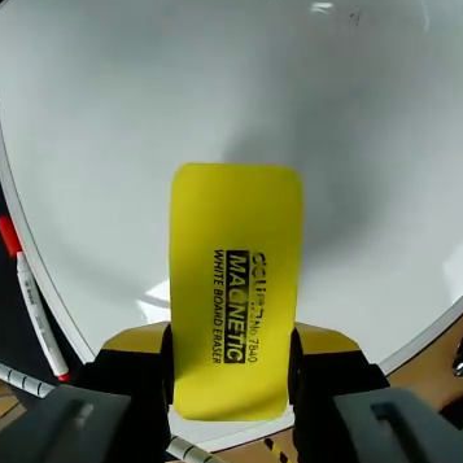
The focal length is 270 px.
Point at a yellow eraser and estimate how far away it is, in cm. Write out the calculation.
Location: (234, 214)
Edges: (170, 289), (296, 296)
Size in the image = √((296 − 170)² + (296 − 289)²) = 126 px
Real size ≈ 4.3 cm
Distance = focal length × real size / size in the image = 270 × 4.3 / 126 = 9.2 cm
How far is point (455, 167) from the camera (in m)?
0.171
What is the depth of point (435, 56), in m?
0.172
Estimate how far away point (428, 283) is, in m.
0.172
